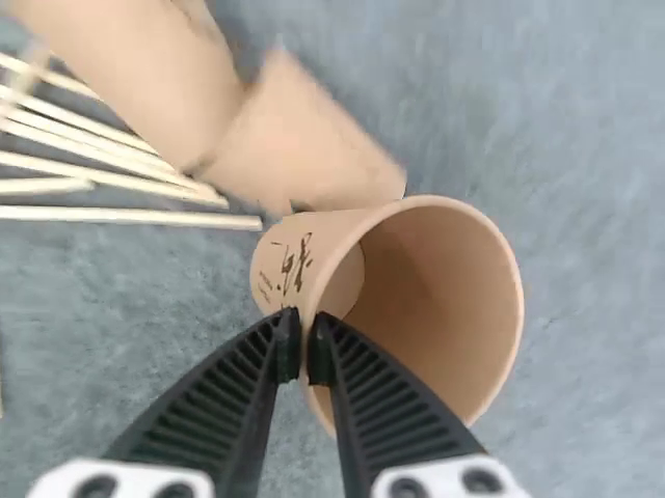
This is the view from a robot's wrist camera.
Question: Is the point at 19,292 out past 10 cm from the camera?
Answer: yes

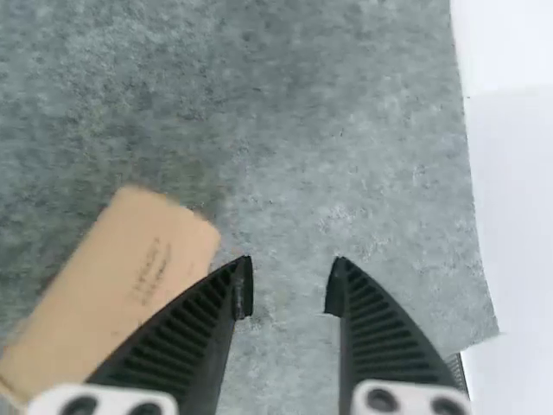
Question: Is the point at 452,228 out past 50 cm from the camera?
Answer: no

